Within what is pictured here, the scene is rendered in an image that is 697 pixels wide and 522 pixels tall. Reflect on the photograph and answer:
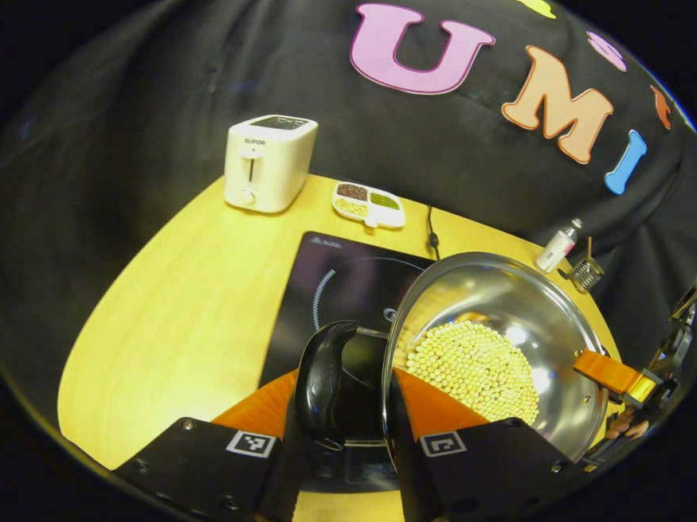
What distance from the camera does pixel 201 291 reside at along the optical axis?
0.256 meters

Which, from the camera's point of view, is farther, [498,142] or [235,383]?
[498,142]

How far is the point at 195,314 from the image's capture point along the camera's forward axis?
0.231 metres

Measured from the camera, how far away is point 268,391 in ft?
0.334

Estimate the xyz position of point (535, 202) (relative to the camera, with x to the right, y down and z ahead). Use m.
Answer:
(0.545, -0.192, 0.577)

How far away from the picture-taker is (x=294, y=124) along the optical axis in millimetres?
408

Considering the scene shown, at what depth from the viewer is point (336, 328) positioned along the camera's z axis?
4.84 inches

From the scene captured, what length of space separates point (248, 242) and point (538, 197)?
744 mm

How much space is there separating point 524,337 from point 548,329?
0.104 feet

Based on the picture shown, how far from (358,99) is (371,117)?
0.193 feet

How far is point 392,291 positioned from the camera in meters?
0.291

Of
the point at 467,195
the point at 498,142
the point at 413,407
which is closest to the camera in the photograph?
the point at 413,407

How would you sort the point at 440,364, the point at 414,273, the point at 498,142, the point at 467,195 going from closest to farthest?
the point at 440,364
the point at 414,273
the point at 498,142
the point at 467,195

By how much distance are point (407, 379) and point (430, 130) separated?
57.7 cm

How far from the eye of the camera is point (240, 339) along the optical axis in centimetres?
22.8

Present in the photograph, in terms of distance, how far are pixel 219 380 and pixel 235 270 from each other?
157 mm

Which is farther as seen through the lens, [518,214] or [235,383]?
[518,214]

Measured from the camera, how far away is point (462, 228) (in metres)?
0.592

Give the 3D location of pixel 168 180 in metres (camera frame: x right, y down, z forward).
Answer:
(-0.446, -0.226, 0.486)

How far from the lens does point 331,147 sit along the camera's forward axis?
21.91 inches

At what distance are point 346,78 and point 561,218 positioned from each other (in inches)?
30.35

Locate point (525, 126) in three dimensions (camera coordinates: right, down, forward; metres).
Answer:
(0.425, -0.365, 0.418)

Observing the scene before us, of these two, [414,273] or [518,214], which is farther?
[518,214]
